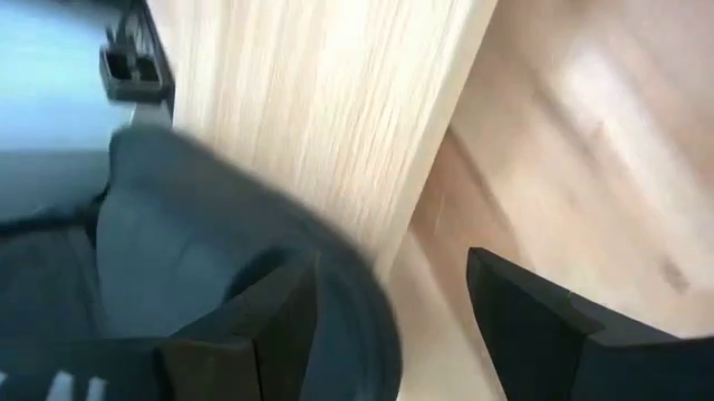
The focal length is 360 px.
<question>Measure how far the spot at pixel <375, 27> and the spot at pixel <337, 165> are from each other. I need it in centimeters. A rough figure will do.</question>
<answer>They're about 5cm apart.</answer>
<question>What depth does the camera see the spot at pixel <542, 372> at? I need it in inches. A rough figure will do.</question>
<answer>The camera is 3in from the spot at pixel <542, 372>.</answer>
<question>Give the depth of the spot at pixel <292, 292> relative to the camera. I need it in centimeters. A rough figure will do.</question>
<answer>That's 8cm.</answer>
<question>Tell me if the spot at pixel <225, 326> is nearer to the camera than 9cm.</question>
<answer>Yes</answer>
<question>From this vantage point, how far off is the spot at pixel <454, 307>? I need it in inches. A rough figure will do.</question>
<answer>Looks like 6in.</answer>
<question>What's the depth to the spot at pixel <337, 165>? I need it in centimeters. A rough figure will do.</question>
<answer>Close to 14cm.</answer>
